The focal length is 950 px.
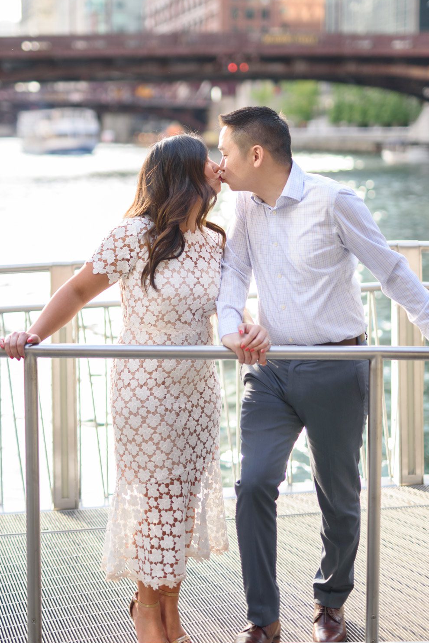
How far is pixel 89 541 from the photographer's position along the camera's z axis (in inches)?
166

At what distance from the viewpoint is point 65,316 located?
2.84 m

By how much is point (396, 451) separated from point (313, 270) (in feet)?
7.43

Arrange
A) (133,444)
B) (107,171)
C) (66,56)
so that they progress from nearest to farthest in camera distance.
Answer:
(133,444) → (66,56) → (107,171)

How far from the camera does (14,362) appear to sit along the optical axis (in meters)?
12.0

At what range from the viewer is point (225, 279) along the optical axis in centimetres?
291

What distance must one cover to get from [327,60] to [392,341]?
140 feet

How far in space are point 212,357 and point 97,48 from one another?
142 ft

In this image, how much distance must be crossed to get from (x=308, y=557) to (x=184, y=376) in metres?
1.42

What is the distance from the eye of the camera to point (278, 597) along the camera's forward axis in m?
2.89

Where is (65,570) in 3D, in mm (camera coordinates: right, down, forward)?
(-599, 996, 3853)

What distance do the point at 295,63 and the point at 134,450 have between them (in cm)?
4449

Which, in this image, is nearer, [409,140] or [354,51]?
[354,51]

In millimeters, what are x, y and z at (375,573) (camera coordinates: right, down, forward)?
(471, 739, 2821)

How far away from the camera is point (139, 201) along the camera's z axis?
2864 millimetres

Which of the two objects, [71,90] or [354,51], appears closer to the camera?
[354,51]

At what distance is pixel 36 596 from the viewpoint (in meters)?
2.80

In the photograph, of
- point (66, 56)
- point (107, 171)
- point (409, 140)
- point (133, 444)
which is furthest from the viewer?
point (409, 140)

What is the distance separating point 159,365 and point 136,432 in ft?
0.71

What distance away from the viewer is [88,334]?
15.2 m

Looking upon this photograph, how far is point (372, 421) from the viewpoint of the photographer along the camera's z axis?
2784 mm

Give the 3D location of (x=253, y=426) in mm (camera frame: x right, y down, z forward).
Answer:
(119, 316, 2884)

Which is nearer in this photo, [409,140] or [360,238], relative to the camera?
[360,238]
